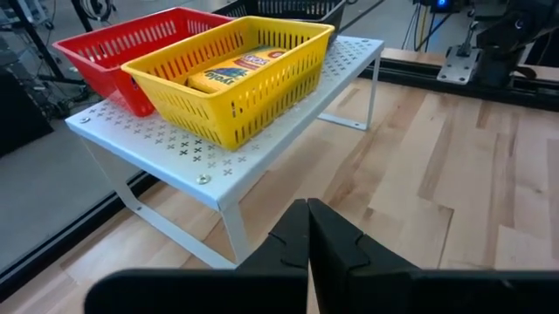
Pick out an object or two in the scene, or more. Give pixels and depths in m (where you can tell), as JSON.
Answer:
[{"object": "black basket", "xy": [279, 8]}, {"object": "yellow basket", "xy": [231, 73], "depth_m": 0.246}]

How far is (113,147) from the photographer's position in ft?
0.803

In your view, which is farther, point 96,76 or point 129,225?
point 129,225

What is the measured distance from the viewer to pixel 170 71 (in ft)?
0.821

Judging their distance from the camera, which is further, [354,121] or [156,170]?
[354,121]

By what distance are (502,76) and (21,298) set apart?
716mm

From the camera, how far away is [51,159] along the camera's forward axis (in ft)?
6.303

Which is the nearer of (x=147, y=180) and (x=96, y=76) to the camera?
(x=96, y=76)

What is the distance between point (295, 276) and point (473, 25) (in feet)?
1.881

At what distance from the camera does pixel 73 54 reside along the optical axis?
24.9cm

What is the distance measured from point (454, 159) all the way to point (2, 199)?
2.305 m

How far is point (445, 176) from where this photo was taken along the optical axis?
0.363m

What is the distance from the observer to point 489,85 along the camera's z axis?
481 mm

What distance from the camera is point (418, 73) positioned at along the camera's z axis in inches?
21.52

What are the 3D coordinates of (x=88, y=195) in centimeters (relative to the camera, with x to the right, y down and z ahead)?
(-111.5, 20.6, 161.7)

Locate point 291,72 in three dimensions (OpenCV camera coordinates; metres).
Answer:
(0.008, -0.071, 0.231)

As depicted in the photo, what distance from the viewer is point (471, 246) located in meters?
0.287

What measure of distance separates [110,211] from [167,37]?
23.0cm
